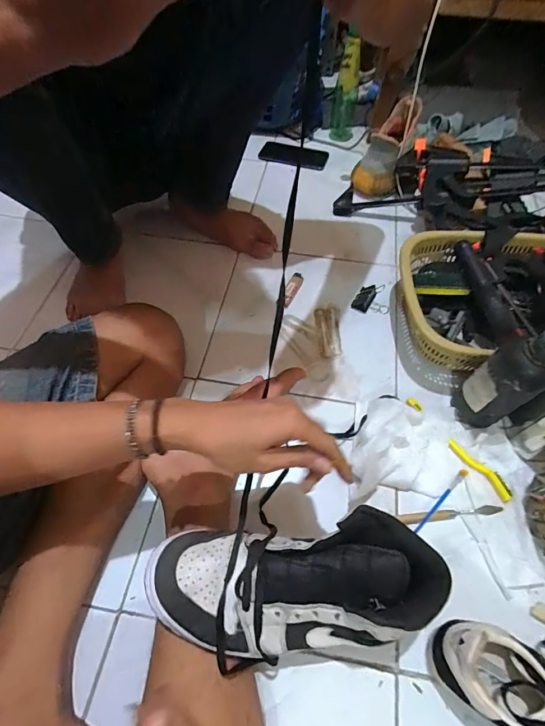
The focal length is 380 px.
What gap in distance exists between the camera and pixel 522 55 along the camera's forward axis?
100.2 centimetres

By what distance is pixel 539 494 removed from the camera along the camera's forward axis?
0.445 m

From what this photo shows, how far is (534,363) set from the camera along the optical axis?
41.0 centimetres

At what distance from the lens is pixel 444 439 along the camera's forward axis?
1.677 feet

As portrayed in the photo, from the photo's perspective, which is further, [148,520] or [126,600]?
[148,520]

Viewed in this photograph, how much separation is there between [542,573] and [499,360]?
0.246 m

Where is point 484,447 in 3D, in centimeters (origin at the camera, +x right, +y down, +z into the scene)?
(28.4, 11.4, 50.6)

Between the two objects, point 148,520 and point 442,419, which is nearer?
point 148,520

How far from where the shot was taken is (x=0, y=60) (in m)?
0.220

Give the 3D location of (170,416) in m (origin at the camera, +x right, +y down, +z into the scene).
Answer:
(-0.083, 0.043, 0.306)

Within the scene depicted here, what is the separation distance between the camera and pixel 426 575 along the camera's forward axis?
0.342m

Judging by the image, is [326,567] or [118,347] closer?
[326,567]

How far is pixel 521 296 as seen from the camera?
0.593 metres

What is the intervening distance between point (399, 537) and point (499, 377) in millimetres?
228

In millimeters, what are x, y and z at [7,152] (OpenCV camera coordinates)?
(-303, -240, 430)

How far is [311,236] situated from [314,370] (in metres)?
0.330

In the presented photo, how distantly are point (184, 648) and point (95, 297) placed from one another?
1.661 ft

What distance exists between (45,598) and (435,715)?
0.400m

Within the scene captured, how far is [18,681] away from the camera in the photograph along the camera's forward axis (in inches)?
13.06

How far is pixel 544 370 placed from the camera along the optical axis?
0.415 metres

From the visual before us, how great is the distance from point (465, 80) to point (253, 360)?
1089mm

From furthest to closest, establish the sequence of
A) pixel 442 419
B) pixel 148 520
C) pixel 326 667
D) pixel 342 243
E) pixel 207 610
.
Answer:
pixel 342 243
pixel 442 419
pixel 148 520
pixel 326 667
pixel 207 610

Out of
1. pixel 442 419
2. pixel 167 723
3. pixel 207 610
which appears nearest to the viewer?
pixel 167 723
